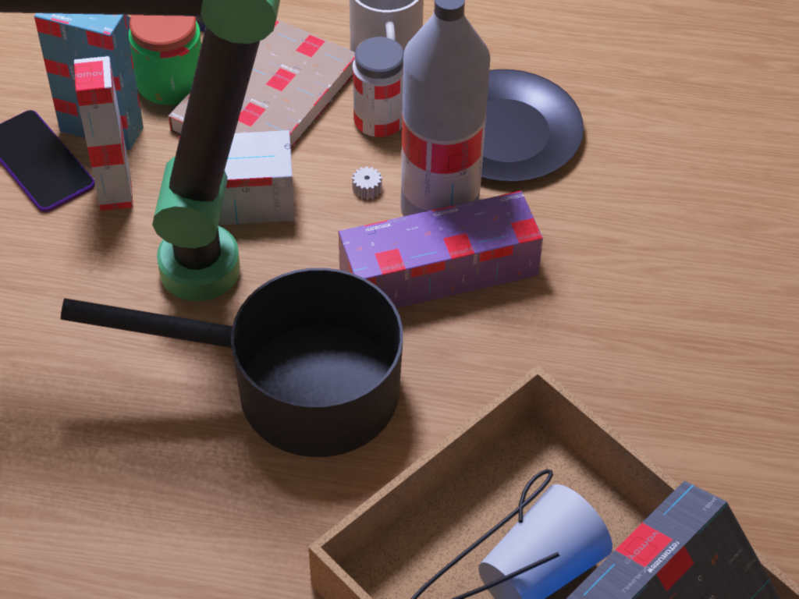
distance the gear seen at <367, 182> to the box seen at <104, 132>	30 centimeters
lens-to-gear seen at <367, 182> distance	183 centimeters
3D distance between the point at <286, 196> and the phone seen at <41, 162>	30 centimeters
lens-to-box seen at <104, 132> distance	173 centimeters
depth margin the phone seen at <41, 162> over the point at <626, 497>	25 centimeters
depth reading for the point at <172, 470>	162 centimeters
